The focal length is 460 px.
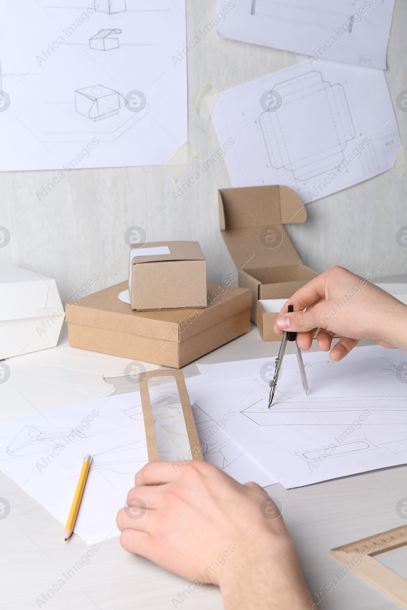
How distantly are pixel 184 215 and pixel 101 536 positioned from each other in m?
0.95

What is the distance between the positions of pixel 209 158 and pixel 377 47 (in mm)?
648

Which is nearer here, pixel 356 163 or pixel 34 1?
pixel 34 1

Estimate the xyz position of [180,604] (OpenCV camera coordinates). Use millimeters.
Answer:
(-21, 271, 416)

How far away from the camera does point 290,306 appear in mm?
820

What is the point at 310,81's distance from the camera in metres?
1.36

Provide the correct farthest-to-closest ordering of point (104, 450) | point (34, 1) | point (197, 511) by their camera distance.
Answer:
point (34, 1), point (104, 450), point (197, 511)

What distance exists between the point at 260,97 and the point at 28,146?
2.15 ft

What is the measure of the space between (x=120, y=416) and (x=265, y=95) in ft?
3.37

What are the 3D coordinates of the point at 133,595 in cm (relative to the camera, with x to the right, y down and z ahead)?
(-6, 27, 42)

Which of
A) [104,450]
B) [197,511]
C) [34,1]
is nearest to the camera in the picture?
[197,511]

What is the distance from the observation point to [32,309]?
3.11ft

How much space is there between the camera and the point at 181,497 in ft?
1.56

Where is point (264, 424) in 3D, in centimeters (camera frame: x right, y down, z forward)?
(9, 18, 69)

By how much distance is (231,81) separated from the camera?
50.1 inches

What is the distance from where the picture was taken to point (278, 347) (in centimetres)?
102

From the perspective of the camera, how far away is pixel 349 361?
912 mm

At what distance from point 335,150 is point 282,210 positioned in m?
0.27

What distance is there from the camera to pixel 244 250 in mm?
1279

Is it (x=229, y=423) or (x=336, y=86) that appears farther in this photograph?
(x=336, y=86)

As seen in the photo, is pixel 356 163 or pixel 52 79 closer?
pixel 52 79

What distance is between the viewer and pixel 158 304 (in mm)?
951

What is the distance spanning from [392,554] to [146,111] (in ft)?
3.59
